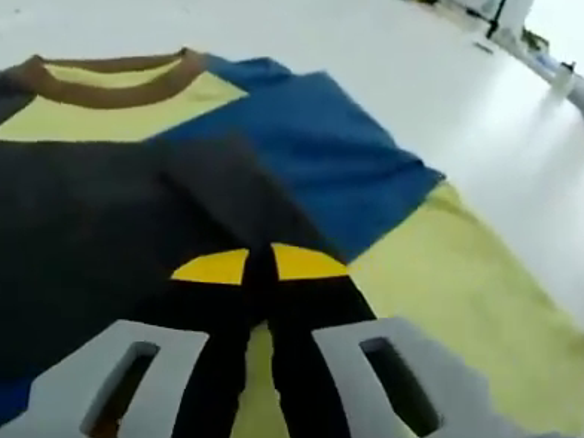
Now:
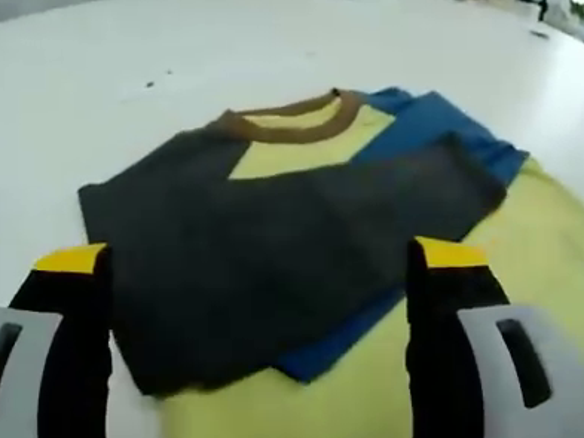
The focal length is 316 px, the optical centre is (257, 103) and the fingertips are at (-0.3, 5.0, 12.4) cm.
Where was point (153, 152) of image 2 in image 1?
out of view
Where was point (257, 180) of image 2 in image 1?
[13, 144]
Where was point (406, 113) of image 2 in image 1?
[265, 91]
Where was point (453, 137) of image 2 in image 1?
[324, 131]
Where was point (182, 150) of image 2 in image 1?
out of view
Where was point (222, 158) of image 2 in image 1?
out of view
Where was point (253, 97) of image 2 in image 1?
[84, 48]
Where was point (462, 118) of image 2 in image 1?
[350, 110]
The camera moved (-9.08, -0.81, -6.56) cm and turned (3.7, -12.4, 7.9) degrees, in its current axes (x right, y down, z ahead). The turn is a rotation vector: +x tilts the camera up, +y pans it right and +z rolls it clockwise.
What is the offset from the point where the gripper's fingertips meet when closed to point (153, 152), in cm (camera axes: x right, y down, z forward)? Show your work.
Match in image 1: out of view, so can't triangulate
Depth ≈ 23.1 cm
Right of the camera ≈ -8.0 cm
Down from the camera ≈ 3.8 cm
Offset = (right, down, depth) − fingertips = (-8.0, 3.8, 23.1) − (-0.3, 5.0, 12.4) = (-7.7, -1.2, 10.7) cm
Between the fingers? no
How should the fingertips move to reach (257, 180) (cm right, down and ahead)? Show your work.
Match in image 1: (13, 144)
Lens distortion: too large to triangulate
Depth ≈ 21.2 cm
Right of the camera = (x − centre x) × depth ÷ focal length = (257 − 257) × 21.2 ÷ 316 = 0.0 cm
Down from the camera = (y − centre y) × depth ÷ focal length = (180 − 103) × 21.2 ÷ 316 = 5.2 cm
Offset = (right, down, depth) − fingertips = (0.0, 5.2, 21.2) − (-0.3, 5.0, 12.4) = (0.3, 0.2, 8.8) cm
Between the fingers? no
